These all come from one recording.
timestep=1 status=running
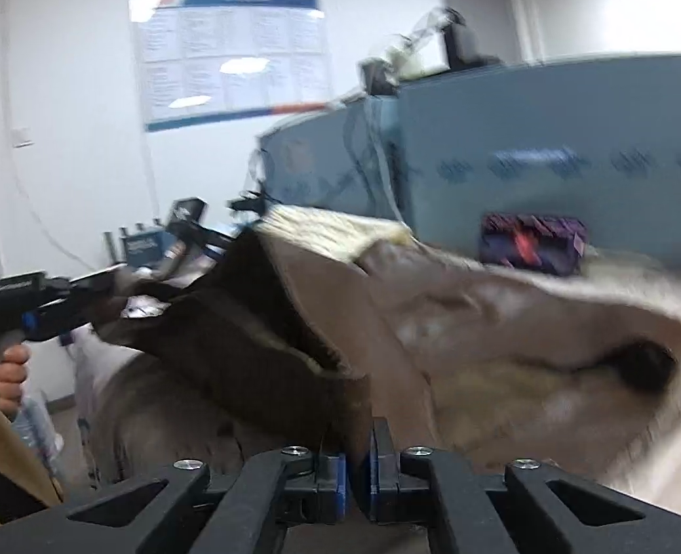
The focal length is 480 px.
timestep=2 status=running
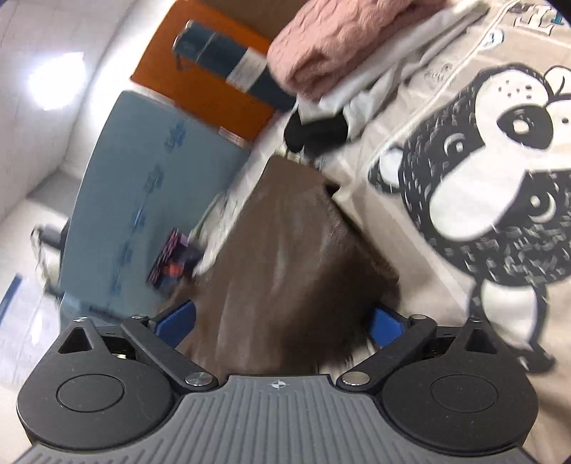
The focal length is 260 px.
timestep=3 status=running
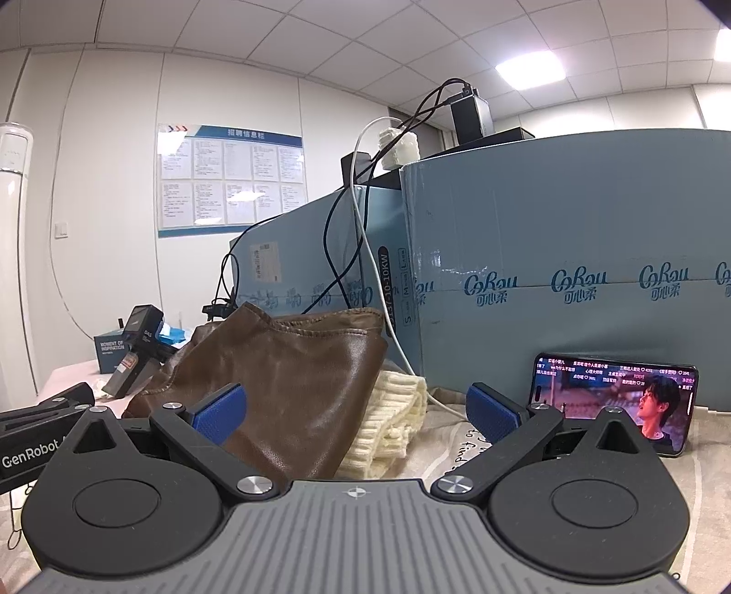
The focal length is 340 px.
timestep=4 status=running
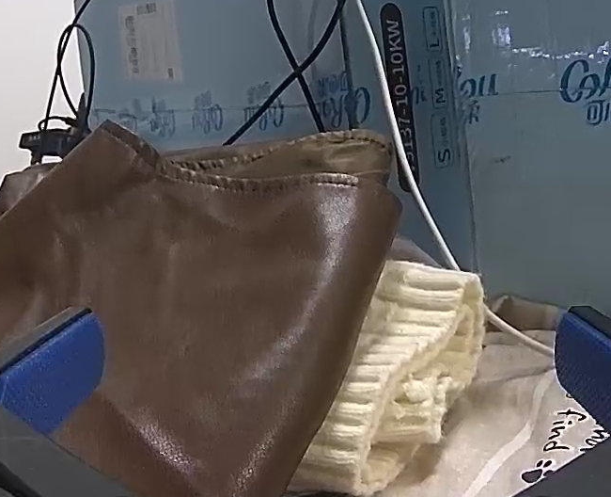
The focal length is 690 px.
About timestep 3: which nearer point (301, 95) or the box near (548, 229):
The box near (548, 229)
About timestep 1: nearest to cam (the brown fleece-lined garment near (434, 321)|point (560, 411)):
Point (560, 411)
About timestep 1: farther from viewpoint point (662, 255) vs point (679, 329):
Point (662, 255)
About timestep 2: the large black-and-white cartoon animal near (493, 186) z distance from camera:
4.0 inches
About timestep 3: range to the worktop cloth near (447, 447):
10.1 inches
